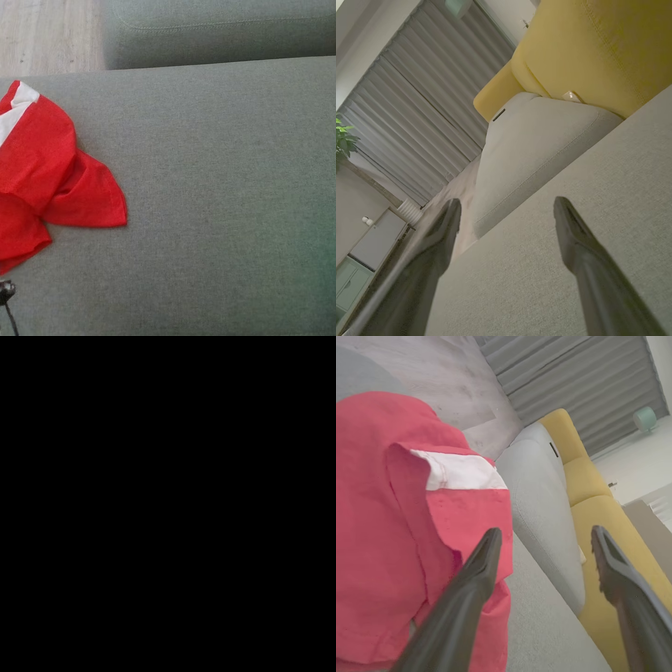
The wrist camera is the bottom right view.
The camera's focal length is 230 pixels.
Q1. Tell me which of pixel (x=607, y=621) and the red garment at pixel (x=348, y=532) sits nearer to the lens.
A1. the red garment at pixel (x=348, y=532)

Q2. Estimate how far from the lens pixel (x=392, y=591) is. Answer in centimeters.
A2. 17.9 cm

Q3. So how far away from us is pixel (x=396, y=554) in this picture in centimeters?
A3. 19.0 cm

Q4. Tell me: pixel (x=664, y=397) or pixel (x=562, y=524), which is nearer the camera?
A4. pixel (x=562, y=524)

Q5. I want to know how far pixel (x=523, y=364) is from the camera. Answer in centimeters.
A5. 334.0 cm

